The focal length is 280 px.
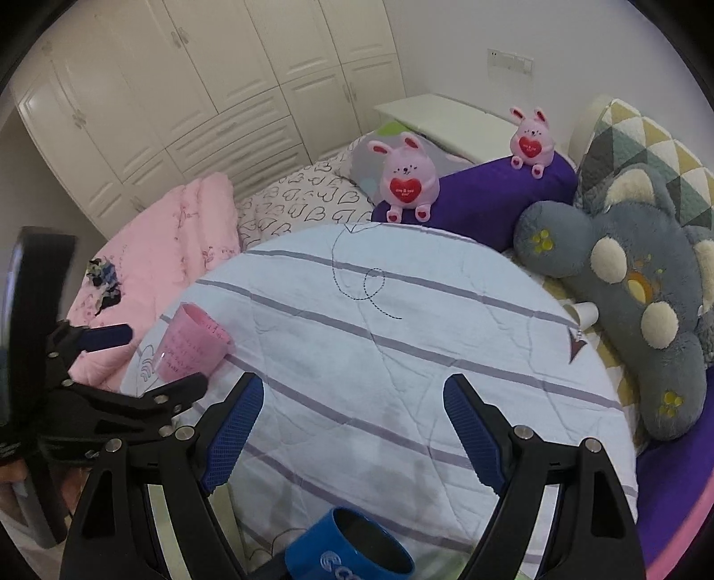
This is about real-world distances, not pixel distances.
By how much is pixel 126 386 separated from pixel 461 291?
41.0 centimetres

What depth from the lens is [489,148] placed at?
29.88 inches

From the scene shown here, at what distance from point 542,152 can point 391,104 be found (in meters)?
1.087

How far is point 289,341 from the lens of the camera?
0.238 m

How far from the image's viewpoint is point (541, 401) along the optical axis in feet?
0.508

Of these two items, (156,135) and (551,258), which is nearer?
(551,258)

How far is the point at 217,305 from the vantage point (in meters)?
0.286

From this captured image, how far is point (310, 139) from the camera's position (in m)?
1.551

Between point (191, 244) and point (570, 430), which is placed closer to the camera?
point (570, 430)

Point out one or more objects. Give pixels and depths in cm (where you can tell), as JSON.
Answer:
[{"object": "blue can", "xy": [353, 549]}, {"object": "pink cup", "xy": [192, 344], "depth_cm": 20.7}, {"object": "pink quilt", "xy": [179, 241], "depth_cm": 78.9}, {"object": "grey plush", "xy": [634, 277]}, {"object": "table", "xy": [402, 339], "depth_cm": 21.2}]

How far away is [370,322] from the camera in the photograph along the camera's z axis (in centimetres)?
22.8

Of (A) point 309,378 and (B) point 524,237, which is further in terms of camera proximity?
(B) point 524,237

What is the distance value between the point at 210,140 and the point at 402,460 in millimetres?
1834

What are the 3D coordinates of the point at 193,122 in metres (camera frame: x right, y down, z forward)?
(-0.946, -1.100, 1.166)

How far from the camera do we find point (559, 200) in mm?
494

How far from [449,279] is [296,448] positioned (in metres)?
0.186

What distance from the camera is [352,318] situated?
234 millimetres

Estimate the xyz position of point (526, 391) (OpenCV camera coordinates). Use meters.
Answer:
(0.125, 0.062, 0.163)
